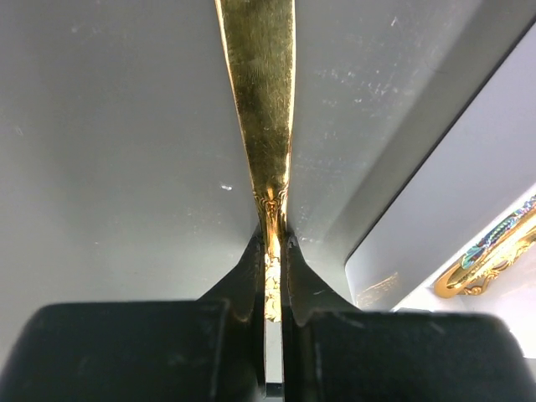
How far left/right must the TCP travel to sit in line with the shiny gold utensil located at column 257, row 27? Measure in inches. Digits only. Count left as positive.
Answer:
0.2
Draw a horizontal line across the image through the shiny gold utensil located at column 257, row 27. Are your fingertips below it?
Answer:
yes
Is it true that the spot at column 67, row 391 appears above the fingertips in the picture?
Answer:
no
